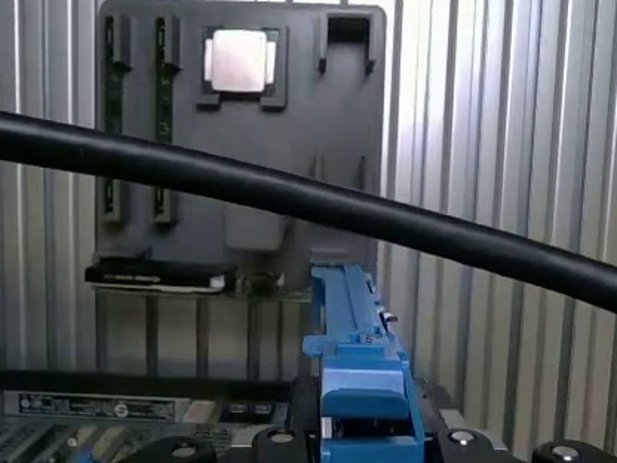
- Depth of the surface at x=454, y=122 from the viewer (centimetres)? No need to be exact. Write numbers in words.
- Forty-three centimetres
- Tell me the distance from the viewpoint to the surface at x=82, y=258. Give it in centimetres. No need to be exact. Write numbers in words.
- Forty-four centimetres
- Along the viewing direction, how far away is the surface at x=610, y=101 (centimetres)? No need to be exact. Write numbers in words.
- Forty-three centimetres
